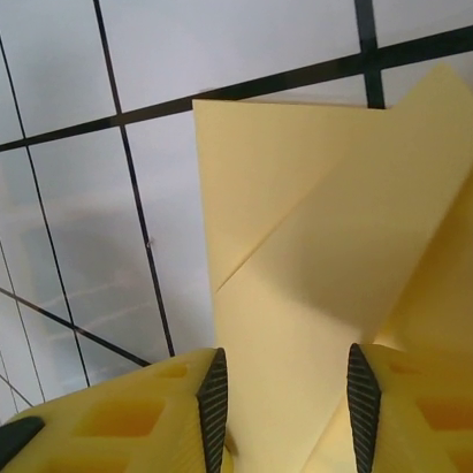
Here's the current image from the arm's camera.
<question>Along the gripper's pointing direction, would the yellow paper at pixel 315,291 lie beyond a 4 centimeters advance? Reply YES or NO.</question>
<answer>NO</answer>
